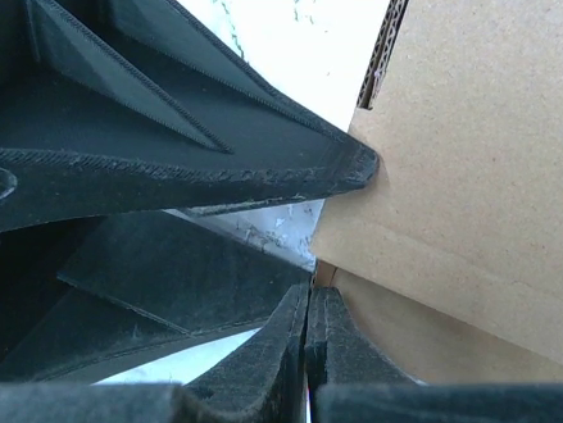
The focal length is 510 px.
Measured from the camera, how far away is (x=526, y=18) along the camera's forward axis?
10.9cm

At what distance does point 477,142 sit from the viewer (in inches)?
4.52

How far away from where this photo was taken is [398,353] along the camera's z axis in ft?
0.442

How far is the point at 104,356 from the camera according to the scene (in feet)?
0.445

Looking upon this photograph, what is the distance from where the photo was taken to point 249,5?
163 mm

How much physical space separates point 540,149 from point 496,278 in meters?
0.032

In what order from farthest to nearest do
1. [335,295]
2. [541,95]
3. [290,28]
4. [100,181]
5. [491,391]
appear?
[290,28], [335,295], [541,95], [100,181], [491,391]

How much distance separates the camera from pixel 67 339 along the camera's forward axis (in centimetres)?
13.7

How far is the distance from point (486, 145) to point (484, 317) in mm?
41

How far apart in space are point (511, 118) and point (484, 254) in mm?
32

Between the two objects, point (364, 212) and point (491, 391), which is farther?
point (364, 212)

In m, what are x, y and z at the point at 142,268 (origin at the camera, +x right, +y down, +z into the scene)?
(-0.041, 0.017, 0.154)

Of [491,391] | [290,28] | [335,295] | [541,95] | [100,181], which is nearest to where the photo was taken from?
[491,391]

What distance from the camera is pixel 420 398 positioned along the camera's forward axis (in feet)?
0.105

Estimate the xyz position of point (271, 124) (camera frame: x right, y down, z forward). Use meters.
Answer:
(-0.002, -0.020, 0.116)

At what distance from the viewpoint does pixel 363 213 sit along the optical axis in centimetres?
12.7

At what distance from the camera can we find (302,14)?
15.7 centimetres

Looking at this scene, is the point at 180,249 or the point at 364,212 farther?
the point at 180,249

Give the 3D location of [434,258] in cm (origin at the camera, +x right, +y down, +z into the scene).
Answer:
(3.8, 1.2, 12.1)

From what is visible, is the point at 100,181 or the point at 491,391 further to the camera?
the point at 100,181

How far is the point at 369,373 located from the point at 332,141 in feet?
0.188

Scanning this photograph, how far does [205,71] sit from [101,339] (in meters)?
0.075

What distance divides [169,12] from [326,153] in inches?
1.83
